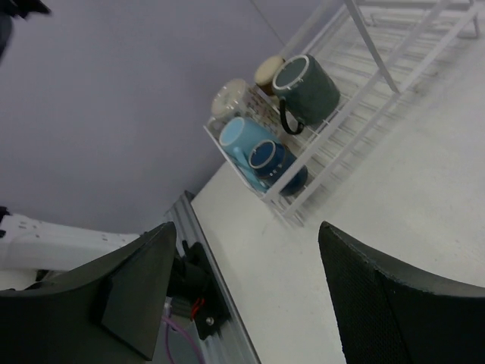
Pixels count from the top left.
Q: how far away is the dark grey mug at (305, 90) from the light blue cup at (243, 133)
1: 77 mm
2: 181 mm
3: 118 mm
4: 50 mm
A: 3: 118 mm
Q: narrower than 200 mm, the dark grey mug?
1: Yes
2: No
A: 1: Yes
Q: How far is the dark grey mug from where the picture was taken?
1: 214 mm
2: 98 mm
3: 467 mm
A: 3: 467 mm
